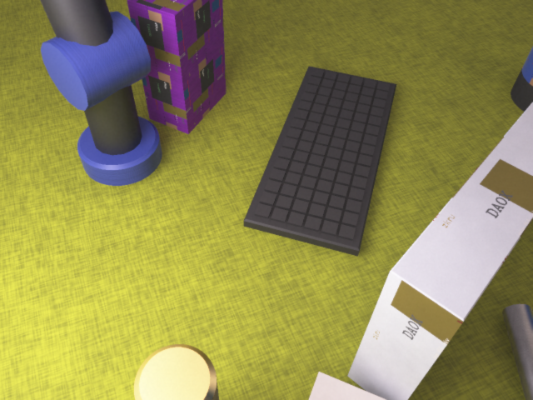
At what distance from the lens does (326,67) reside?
2.523 ft

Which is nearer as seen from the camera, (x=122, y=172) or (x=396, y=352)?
(x=396, y=352)

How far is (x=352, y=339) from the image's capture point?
0.49 metres

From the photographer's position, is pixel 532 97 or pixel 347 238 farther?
pixel 532 97

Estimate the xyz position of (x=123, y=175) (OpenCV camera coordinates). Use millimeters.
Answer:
(-165, -28, 590)

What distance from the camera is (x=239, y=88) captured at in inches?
28.78

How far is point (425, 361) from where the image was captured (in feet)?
1.19

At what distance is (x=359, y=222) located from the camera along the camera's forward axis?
56.5 centimetres

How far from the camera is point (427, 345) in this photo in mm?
349

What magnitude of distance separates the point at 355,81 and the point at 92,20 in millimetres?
378

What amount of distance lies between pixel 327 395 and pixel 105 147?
0.36 m

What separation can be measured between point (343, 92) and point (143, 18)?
28.7cm

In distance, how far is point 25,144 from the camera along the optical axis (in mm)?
646

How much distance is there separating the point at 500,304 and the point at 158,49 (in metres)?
0.46

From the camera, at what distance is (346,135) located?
65.0 centimetres

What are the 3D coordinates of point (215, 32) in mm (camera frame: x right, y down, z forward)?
(-63, -206, 628)

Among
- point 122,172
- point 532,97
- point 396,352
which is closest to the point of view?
point 396,352

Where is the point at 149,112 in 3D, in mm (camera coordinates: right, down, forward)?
(-155, -115, 674)

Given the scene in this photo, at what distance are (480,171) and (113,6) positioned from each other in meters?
0.70

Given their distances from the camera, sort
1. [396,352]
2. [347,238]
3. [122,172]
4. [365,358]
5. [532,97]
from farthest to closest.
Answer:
[532,97] → [122,172] → [347,238] → [365,358] → [396,352]

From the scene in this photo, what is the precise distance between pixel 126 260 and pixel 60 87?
192 mm

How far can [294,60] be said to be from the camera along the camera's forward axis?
2.555ft
